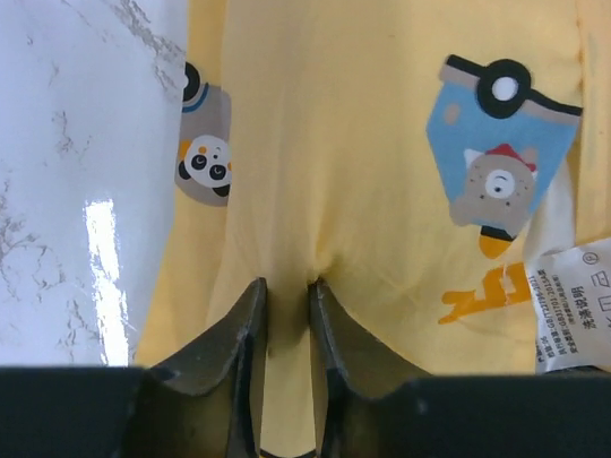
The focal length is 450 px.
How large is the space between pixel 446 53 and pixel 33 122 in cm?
18.0

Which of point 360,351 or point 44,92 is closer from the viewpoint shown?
point 360,351

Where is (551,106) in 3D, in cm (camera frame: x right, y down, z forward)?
(8.2, -4.1, 15.0)

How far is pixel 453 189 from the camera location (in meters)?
0.147

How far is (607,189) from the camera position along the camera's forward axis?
161 mm

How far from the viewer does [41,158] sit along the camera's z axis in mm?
202

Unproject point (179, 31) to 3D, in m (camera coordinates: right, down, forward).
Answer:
(-0.061, -0.095, 0.211)

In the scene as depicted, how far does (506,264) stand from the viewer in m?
0.161

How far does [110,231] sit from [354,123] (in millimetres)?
138

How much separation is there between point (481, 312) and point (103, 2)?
21.0 centimetres

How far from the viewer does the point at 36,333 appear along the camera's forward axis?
0.212 m

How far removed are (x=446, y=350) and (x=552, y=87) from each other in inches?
3.83

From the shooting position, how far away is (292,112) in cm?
13.3

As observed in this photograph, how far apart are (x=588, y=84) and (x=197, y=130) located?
0.156 metres

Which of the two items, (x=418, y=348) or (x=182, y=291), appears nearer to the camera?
(x=418, y=348)

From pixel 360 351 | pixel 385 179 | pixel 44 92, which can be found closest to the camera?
pixel 360 351

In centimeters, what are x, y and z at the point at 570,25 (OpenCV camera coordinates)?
(9.1, -7.0, 15.5)

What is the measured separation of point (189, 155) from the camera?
20.9 cm

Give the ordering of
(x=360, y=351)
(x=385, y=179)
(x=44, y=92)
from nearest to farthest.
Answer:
1. (x=360, y=351)
2. (x=385, y=179)
3. (x=44, y=92)

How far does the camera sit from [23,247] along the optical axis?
0.205 m

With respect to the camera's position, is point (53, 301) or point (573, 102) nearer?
point (573, 102)

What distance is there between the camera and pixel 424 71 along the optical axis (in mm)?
144
